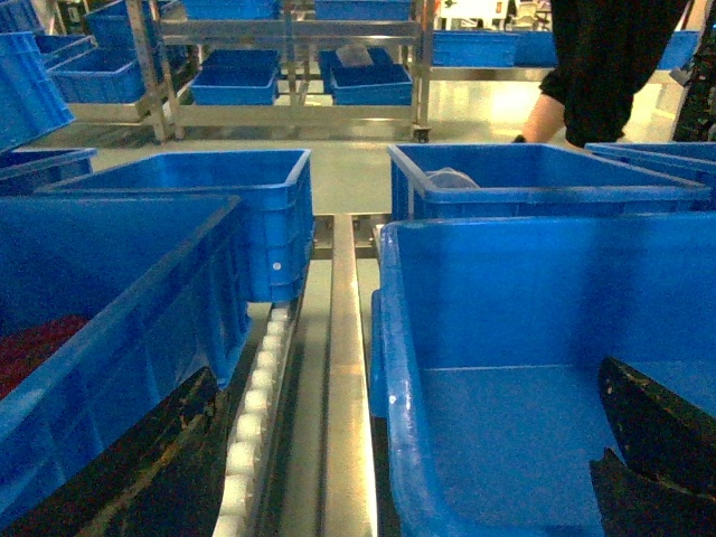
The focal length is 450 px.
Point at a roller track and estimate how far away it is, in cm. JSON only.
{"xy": [263, 379], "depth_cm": 47.2}
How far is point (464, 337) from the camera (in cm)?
44.5
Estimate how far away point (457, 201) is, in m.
0.526
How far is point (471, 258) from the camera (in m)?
0.411
